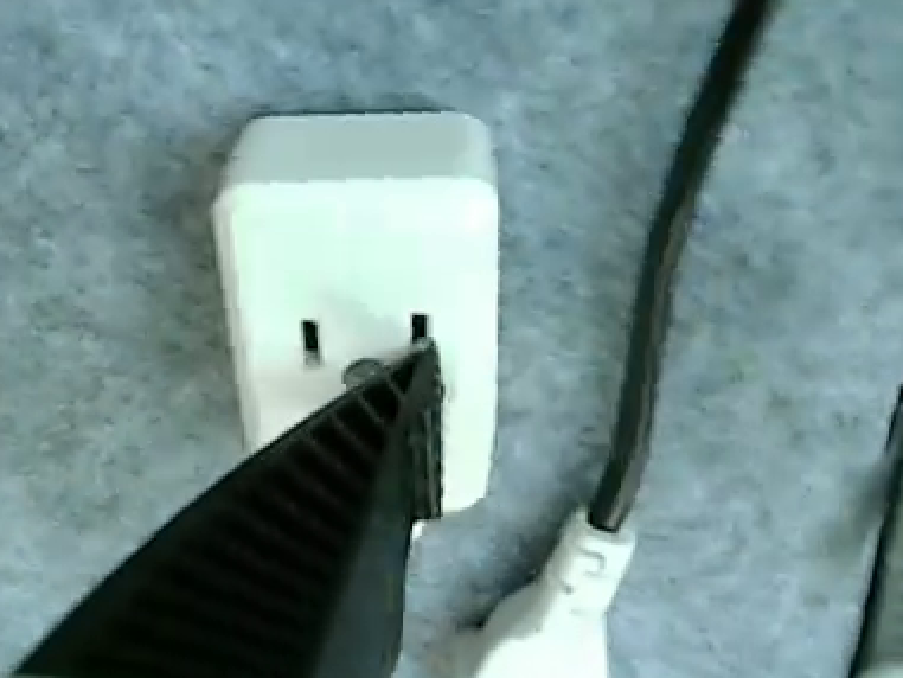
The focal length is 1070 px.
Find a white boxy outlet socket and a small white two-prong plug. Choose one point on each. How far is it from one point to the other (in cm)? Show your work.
White boxy outlet socket: at (359, 247), depth ≈ 12.0 cm
Small white two-prong plug: at (534, 657), depth ≈ 15.5 cm
Offset across the image ≈ 6.3 cm
Depth offset = 15.5 − 12.0 = 3.5 cm
Distance = √(offset across the image² + depth offset²) = √(6.3² + 3.5²) = 7.2 cm
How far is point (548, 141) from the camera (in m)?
0.13
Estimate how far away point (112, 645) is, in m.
0.08
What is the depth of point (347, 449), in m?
0.11
